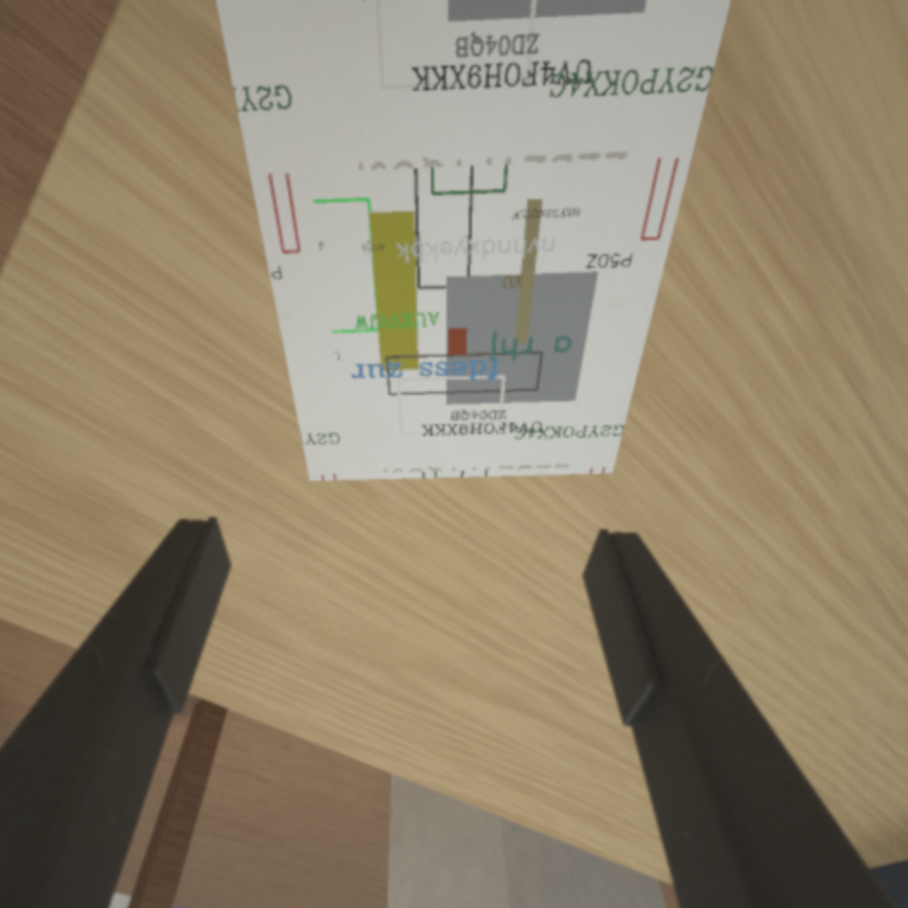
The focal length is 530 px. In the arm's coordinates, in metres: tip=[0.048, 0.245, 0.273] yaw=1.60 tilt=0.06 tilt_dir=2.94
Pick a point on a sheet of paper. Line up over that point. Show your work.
Sheet of paper: pixel (467, 217)
Spot straight below the gripper: (410, 255)
Gap right in the picture ≈ 0.029 m
Gap up in the picture ≈ 0.019 m
Picture right, in the arm's axes = (cos(yaw), sin(yaw)) = (cos(1.60), sin(1.60)) = (-0.029, 1.000)
Picture up, in the arm's axes = (-sin(yaw), cos(yaw)) = (-1.000, -0.029)
Move = gap right × picture right + gap up × picture up = 0.029 × (-0.029, 1.000) + 0.019 × (-1.000, -0.029) = (-0.020, 0.028) m
New position = tip + move = (0.048, 0.245) + (-0.020, 0.028) = (0.028, 0.273) m
Distance to move = √((-0.020)² + 0.028²) = 0.034 m
Already lined up (within 0.02 m)? 0.034 ≥ 0.02, so no
